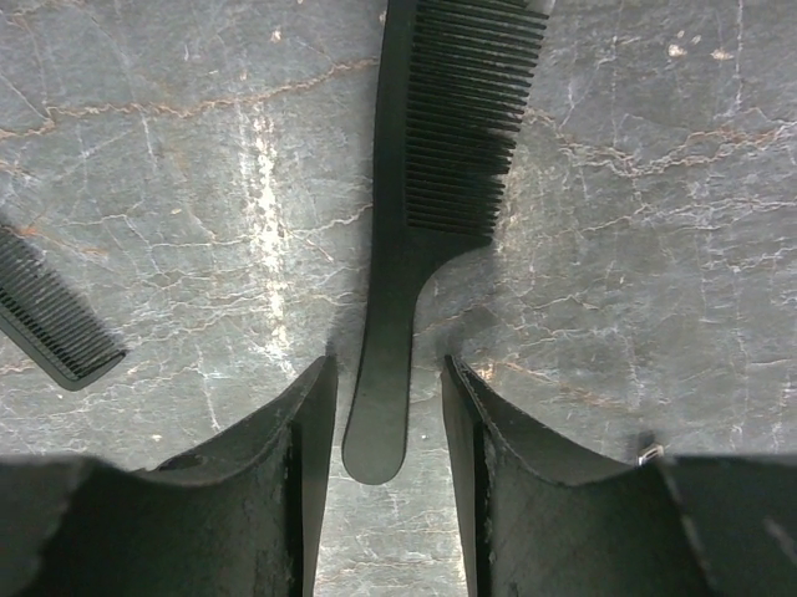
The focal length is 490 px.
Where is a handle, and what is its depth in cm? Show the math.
Pixel: (375, 440)
Edge pixels: (358, 369), (409, 377)
Apparent size = √((409 − 358)² + (377 − 369)²) = 52 px
Real size ≈ 1.6 cm
Distance from the camera = focal length × real size ÷ apparent size = 490 × 1.6 ÷ 52 = 15.1 cm
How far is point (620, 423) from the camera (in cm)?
15.9
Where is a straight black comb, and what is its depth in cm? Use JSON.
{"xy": [461, 59], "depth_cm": 11.5}
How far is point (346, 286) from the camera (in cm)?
14.2
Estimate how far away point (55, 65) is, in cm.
12.0
